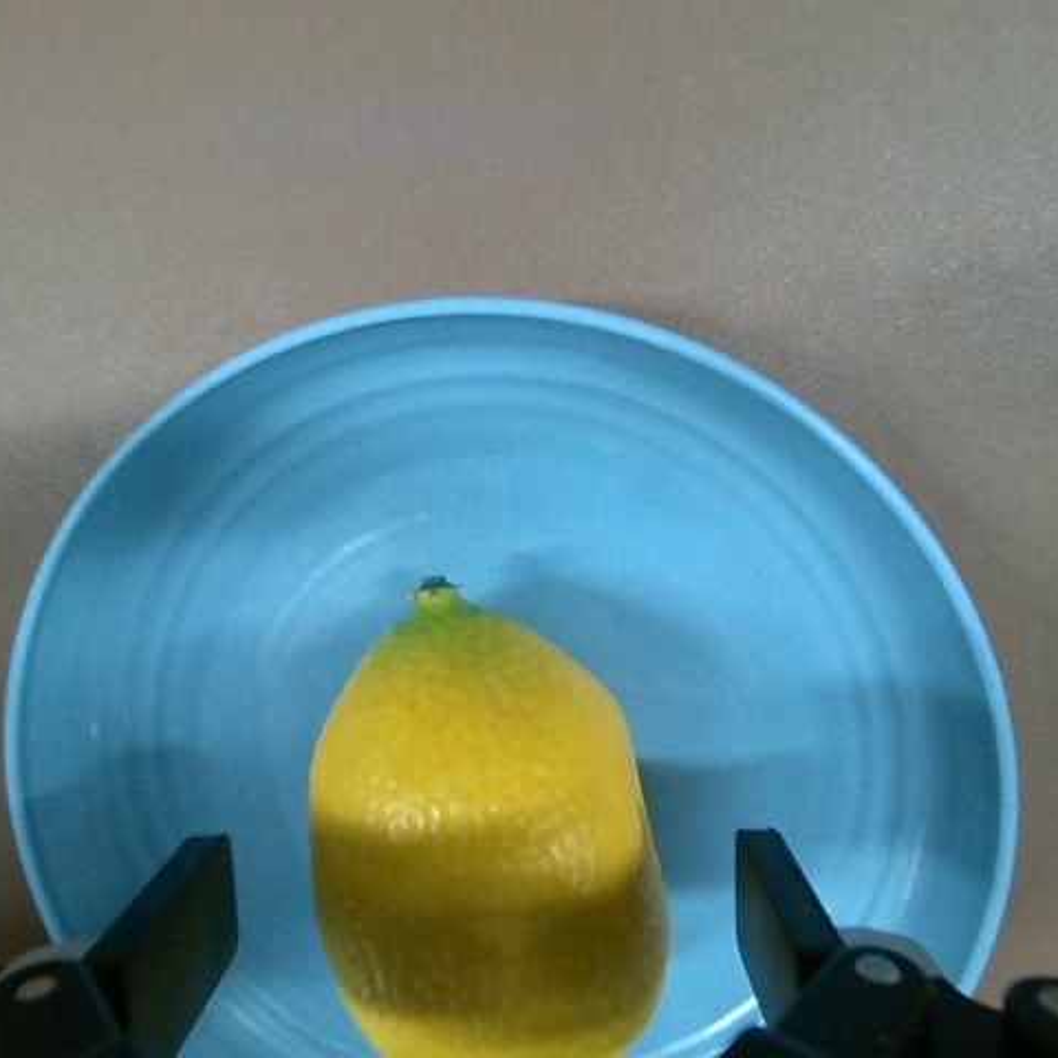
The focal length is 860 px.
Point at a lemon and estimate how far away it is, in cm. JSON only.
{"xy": [488, 827], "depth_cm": 12.8}
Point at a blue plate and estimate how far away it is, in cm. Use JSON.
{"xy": [497, 441], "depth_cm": 16.7}
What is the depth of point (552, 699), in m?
0.141
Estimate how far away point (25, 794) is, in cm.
17.8
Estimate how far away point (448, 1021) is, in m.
0.128
